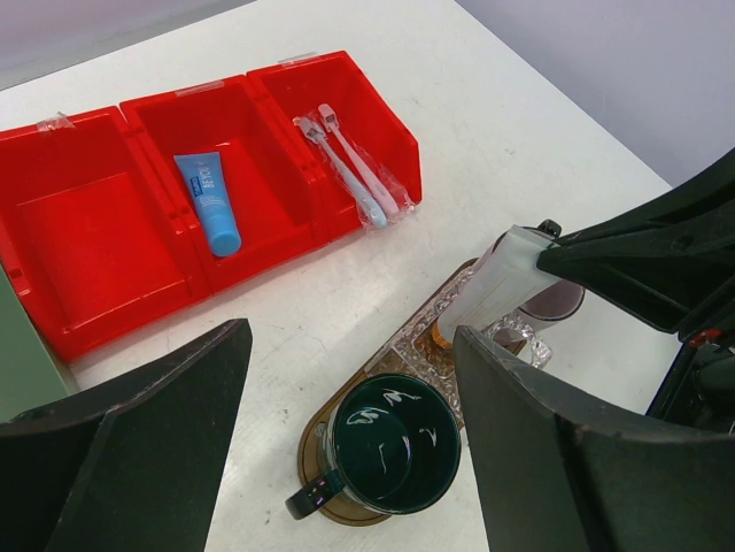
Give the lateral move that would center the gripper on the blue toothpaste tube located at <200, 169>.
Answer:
Left by 15.6 cm.
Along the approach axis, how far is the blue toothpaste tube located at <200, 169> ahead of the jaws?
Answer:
26.9 cm.
